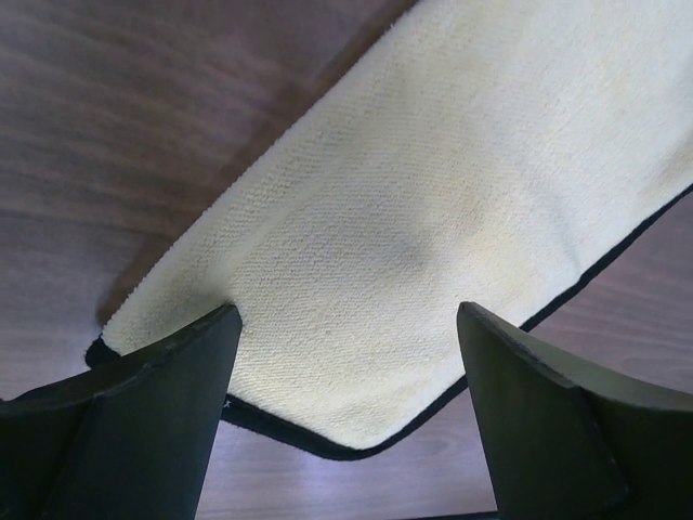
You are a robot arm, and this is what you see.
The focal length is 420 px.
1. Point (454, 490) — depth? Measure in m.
0.273 m or so.
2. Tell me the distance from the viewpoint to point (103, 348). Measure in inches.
Point (103, 348) sits about 5.6 in away.
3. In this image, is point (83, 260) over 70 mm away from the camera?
yes
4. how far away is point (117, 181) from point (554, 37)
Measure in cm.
Roughly 14.9 cm in a straight line.
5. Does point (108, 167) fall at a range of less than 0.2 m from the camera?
yes
